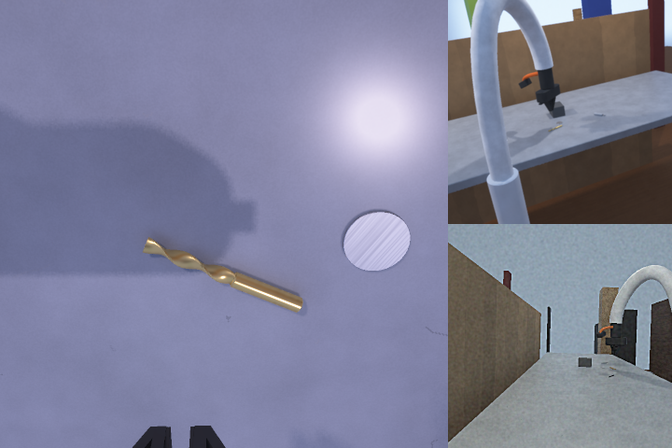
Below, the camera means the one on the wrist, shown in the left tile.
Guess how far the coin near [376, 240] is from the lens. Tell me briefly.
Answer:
It's 191mm away.
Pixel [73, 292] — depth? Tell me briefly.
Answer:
203mm or so.
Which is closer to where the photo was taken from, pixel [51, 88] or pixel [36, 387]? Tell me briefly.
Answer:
Looks like pixel [51, 88].
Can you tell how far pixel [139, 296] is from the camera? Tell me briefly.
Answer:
204mm, roughly.
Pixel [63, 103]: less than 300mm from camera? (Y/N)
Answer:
Y.
